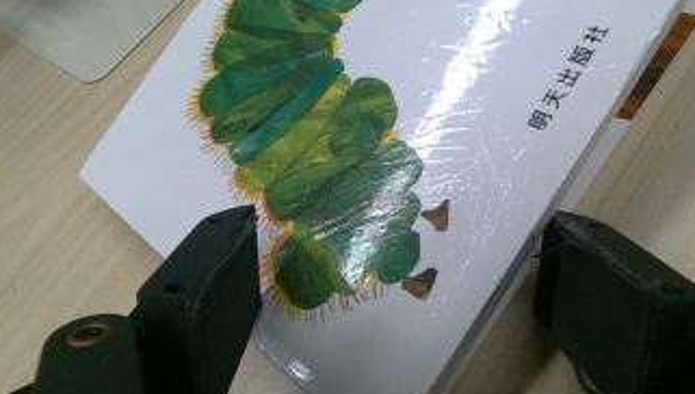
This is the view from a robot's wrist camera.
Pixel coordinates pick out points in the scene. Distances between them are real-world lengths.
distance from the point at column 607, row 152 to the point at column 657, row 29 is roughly 1.9 inches
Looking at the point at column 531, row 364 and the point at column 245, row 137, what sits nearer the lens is the point at column 531, row 364.
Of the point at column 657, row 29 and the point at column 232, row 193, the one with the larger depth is the point at column 232, row 193.
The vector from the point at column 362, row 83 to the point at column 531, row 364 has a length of 2.8 inches.
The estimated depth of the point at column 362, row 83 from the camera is 4.1 inches.
